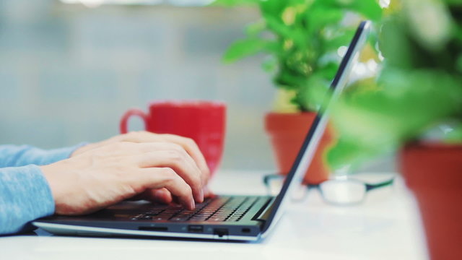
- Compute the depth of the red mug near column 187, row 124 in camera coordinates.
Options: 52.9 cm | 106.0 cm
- 106.0 cm
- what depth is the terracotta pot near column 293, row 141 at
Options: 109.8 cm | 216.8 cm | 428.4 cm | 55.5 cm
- 109.8 cm
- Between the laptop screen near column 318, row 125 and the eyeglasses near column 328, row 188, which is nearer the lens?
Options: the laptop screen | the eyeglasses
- the laptop screen
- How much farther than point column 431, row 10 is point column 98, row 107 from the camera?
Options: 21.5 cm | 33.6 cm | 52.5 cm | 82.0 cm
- 82.0 cm
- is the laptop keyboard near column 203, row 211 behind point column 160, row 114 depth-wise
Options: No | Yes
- No
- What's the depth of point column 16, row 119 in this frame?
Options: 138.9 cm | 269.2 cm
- 138.9 cm
